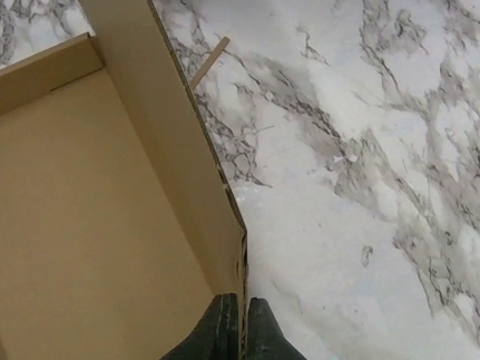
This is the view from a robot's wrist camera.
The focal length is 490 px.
- Estimate the straight-line distance from the gripper tips to the small wooden stick. Answer in meters. A rough figure will do.
- About 0.23 m from the small wooden stick.
- My fingers vs the box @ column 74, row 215: how far apart, left to right? Answer in meters. A rough figure will do.
- From here, 0.11 m to the left.
